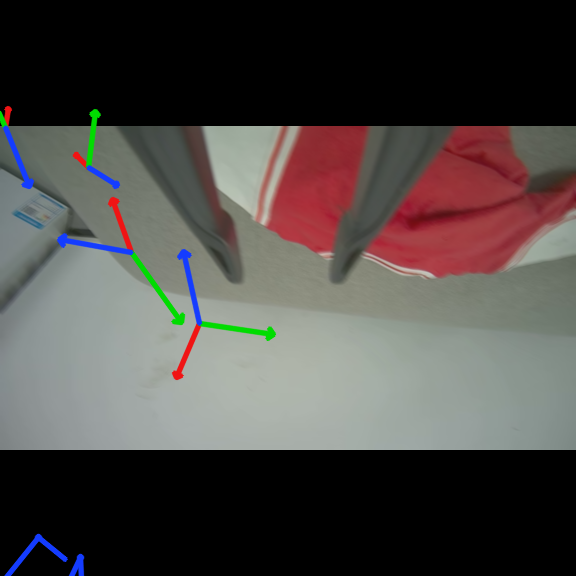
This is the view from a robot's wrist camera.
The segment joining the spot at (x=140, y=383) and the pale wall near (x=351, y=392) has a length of 48.1 cm.
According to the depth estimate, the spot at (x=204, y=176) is 6.8 cm from the camera.
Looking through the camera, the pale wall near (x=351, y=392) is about 50.4 cm away.
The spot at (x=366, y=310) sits 38.9 cm from the camera.
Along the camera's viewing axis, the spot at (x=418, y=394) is 50.6 cm out.
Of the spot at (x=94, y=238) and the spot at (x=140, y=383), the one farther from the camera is the spot at (x=94, y=238).
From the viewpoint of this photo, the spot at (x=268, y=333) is 57.5 cm away.
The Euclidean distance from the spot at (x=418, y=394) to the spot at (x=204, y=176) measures 61.6 cm.
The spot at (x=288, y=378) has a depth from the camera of 51.4 cm.
